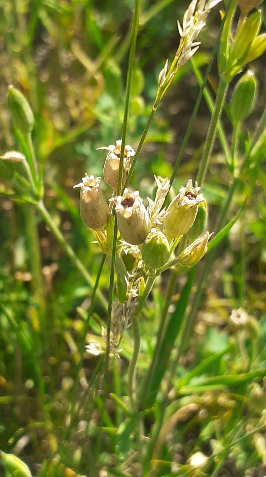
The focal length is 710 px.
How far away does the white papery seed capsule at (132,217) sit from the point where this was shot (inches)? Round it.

6 inches

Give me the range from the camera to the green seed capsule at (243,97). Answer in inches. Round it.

7 inches

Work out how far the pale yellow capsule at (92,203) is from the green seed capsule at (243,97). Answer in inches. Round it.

2 inches

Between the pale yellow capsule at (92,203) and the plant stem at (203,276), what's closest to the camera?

the pale yellow capsule

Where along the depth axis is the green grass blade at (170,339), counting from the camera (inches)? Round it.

8 inches

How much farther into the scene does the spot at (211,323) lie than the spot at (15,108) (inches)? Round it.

3 inches

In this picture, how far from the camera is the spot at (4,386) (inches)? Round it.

9 inches

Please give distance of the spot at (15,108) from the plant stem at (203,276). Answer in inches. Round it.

3 inches

